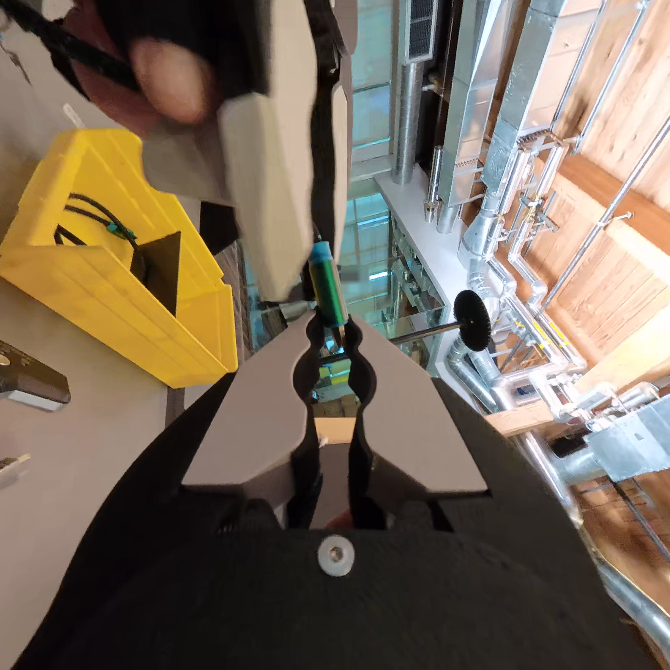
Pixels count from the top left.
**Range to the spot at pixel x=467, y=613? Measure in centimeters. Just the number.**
4.2

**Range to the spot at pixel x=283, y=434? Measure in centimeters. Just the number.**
7.4

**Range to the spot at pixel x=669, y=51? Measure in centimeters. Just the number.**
194.0

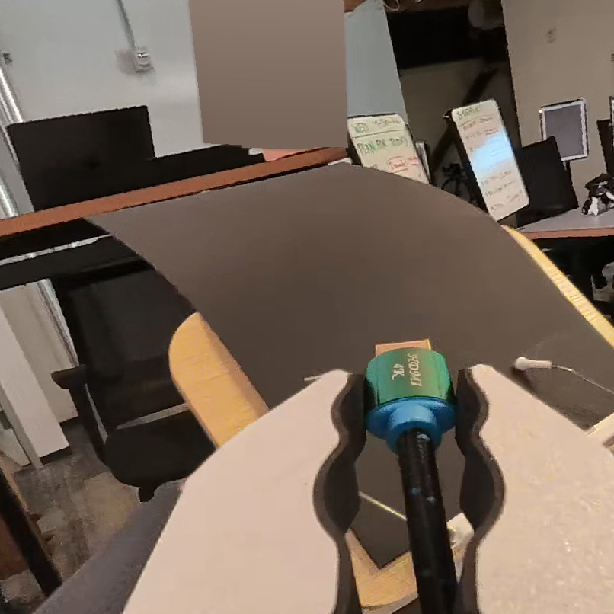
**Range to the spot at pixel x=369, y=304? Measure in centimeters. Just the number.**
47.5

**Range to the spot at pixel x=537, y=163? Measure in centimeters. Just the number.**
334.4

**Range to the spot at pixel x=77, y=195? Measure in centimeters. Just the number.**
171.6

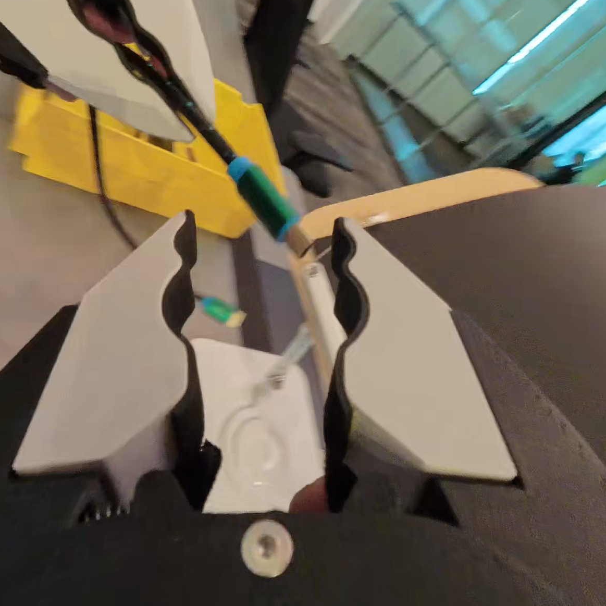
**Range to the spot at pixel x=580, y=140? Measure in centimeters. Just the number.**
472.9

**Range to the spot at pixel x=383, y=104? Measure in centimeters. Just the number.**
482.3

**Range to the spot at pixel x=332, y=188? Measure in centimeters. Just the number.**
274.6

